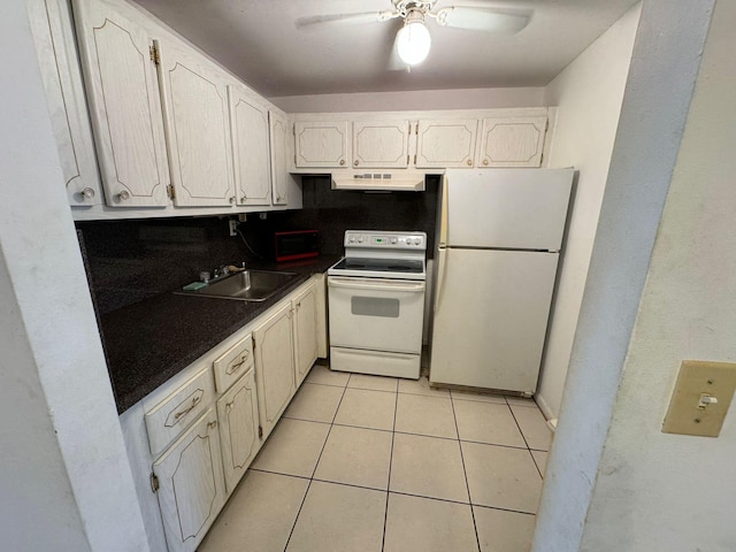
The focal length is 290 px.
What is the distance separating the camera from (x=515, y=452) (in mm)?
1760

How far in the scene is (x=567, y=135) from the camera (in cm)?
197

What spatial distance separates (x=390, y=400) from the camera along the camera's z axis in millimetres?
2189

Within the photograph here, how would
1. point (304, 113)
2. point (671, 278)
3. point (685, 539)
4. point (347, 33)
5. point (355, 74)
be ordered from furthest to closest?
point (304, 113), point (355, 74), point (347, 33), point (685, 539), point (671, 278)

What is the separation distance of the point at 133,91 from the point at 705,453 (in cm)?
180

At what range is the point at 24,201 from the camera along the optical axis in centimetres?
43

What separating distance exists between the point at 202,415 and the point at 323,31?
6.57ft

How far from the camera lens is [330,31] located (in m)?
1.64

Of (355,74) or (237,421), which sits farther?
(355,74)

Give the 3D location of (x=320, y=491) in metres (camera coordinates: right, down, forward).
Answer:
(-0.24, 1.09, 1.49)

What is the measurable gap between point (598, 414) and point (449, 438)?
1.60 metres

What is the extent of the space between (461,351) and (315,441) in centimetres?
119

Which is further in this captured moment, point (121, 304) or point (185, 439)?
point (121, 304)

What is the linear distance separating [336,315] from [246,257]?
92 centimetres

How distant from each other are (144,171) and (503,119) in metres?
2.29

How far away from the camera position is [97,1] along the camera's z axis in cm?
94

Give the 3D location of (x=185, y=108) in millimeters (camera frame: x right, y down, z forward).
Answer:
(-828, -760, 1339)

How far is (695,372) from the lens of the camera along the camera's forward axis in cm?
42

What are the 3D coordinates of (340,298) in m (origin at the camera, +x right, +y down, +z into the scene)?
(-0.22, 0.18, 2.35)

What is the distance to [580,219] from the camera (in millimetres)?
1797

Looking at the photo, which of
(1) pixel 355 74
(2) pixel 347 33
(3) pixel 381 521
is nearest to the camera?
(3) pixel 381 521

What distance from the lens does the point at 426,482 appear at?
61.2 inches

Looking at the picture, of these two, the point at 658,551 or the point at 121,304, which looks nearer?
the point at 658,551
